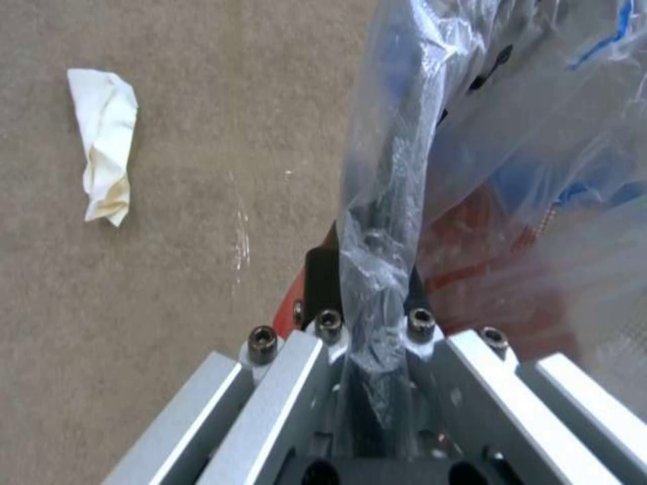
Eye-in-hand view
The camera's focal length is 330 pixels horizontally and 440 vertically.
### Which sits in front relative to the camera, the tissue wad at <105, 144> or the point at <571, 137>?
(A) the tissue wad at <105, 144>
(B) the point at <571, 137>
B

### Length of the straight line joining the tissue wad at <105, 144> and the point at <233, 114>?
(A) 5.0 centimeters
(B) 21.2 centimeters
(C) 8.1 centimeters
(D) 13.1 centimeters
B

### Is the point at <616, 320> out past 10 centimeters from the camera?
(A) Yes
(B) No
A

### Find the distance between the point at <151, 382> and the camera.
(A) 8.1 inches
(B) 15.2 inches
B

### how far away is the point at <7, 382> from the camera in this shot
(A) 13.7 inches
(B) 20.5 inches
A

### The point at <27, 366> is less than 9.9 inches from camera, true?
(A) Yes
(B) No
B

